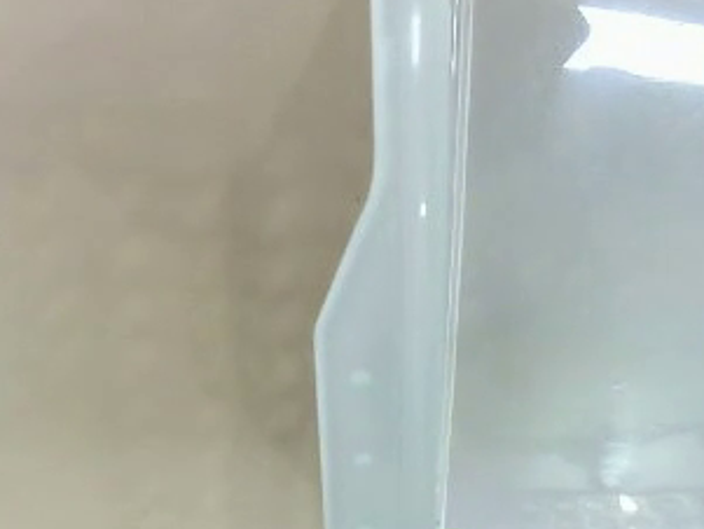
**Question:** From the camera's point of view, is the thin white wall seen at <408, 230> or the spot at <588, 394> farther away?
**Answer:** spot at <588, 394>

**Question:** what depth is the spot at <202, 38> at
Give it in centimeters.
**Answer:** 14.4

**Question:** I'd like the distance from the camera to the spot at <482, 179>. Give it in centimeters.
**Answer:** 15.2

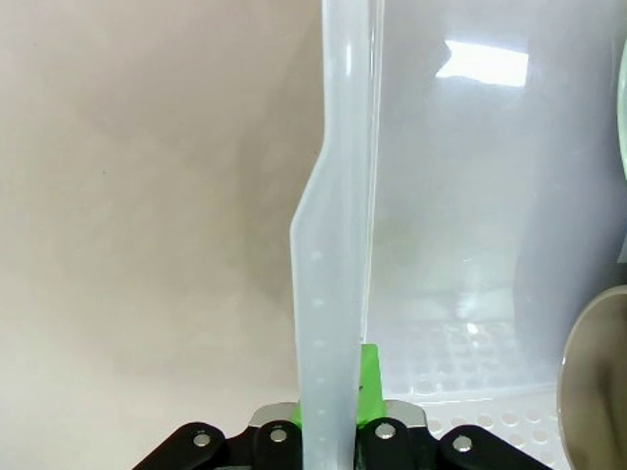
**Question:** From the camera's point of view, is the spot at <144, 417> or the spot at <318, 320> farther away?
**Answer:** spot at <144, 417>

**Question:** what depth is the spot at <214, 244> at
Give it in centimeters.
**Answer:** 17.4

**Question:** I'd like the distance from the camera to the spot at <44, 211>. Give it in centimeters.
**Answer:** 17.0

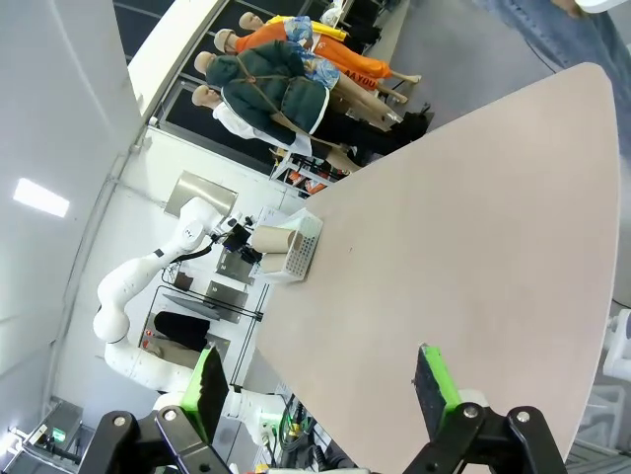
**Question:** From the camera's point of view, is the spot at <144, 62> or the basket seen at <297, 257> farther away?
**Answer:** spot at <144, 62>

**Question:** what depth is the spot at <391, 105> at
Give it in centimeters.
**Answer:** 315.2

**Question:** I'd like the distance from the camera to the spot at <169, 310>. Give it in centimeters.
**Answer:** 395.9

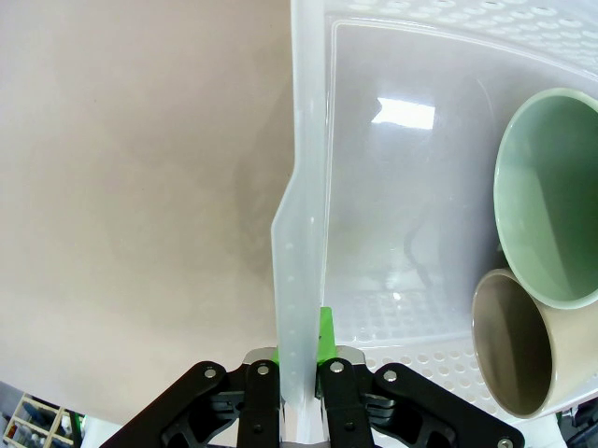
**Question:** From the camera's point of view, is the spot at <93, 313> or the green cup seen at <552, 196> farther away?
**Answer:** spot at <93, 313>

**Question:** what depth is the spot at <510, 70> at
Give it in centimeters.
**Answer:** 13.0

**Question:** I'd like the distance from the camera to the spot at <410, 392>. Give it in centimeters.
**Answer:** 8.6

